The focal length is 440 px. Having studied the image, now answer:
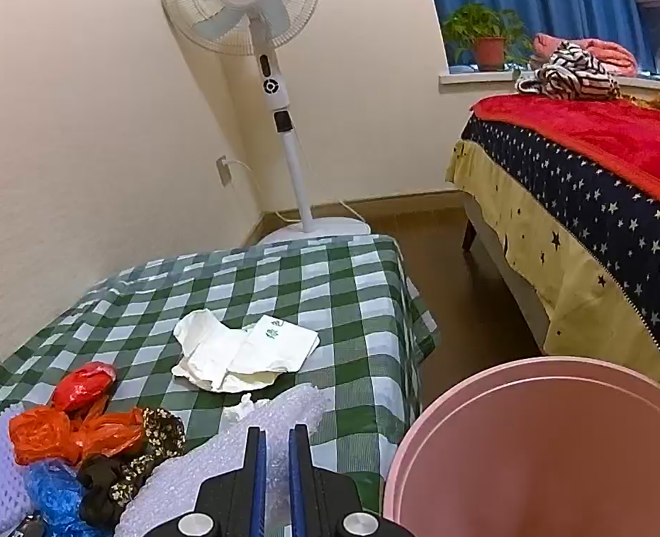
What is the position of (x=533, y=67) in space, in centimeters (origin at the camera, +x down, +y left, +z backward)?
(-87.8, -87.6, -157.3)

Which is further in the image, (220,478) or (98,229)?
(98,229)

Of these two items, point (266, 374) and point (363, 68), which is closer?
point (266, 374)

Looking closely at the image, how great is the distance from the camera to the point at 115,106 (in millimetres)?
789

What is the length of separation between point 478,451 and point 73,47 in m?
0.891

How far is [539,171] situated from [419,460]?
0.473 m

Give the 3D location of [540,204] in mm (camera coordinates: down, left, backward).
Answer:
(-101, -306, -578)

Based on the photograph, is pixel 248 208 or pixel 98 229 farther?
pixel 248 208

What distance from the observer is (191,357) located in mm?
375

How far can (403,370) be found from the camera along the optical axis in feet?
1.129

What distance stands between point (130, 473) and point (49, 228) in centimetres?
49.7

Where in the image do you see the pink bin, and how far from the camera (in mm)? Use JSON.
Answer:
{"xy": [573, 501], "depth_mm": 321}

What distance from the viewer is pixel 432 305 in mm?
1098

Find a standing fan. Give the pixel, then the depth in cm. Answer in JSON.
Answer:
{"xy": [247, 12], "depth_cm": 109.3}

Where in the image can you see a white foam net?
[178,485]

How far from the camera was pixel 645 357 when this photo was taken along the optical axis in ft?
0.984

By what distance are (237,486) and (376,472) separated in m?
0.178

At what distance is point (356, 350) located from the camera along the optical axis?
0.357 metres

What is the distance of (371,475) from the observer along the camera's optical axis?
23.7 cm

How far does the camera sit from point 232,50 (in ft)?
3.894
